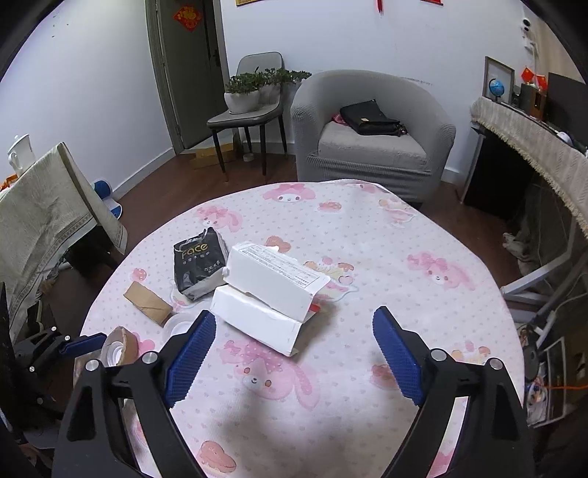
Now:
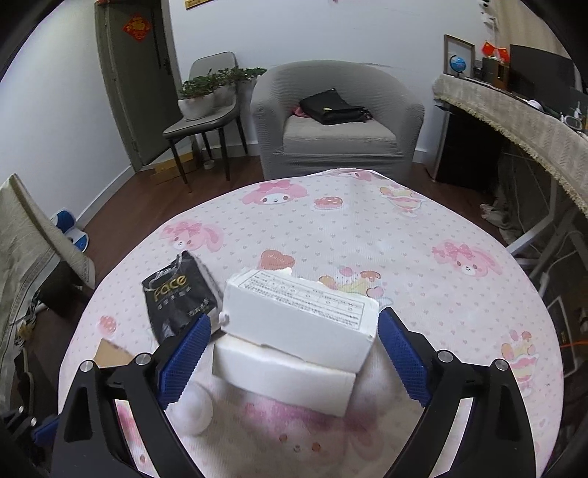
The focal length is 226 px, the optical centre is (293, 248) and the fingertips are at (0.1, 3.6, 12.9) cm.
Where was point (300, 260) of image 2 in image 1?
[294, 247]
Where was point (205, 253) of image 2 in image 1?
[226, 232]
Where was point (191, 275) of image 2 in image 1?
[211, 244]
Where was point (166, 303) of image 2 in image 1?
[189, 260]
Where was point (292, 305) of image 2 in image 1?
[267, 266]
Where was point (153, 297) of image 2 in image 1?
[180, 256]
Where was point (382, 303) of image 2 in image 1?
[349, 288]
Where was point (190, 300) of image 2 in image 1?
[207, 261]
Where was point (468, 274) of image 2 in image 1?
[436, 283]
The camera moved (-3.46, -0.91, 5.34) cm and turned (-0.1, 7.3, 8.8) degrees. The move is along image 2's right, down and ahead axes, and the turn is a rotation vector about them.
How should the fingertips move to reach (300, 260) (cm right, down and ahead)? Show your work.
In image 1: (294, 247)
Lens distortion: small
With the camera's turn undone = (294, 247) rotated by (0.1, -7.3, -8.8) degrees = (265, 249)
Parallax in x = 265 - 300 = -35 px
Pixels from centre = 265 - 293 = -28 px
Depth = (focal length * move right - pixels from centre * move ahead) / parallax = (226 * (-3.46) - (-28) * 5.34) / (-35) = (-781.96 - (-149.52)) / (-35) = -632.44 / (-35) = 18.1 cm
Right of the camera = (x - centre x) * depth / focal length = (300 - 293) * 18.1 / 226 = 0.6 cm
Down from the camera = (y - centre y) * depth / focal length = (260 - 248) * 18.1 / 226 = 1.0 cm
From the fingertips = (right, down, depth) - fingertips = (0.6, 1.0, 18.1) - (0.1, 3.6, 12.9) = (0.5, -2.6, 5.2) cm
Is that point where the fingertips would close? no
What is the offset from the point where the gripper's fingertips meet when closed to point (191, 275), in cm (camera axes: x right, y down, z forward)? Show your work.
In image 1: (211, 244)
Lens distortion: too large to triangulate
Depth by eye ~ 15.1 cm
Right of the camera ~ -7.4 cm
Down from the camera ~ 2.0 cm
From the fingertips = (right, down, depth) - fingertips = (-7.4, 2.0, 15.1) - (0.1, 3.6, 12.9) = (-7.5, -1.6, 2.2) cm
Is that point where the fingertips would close? no
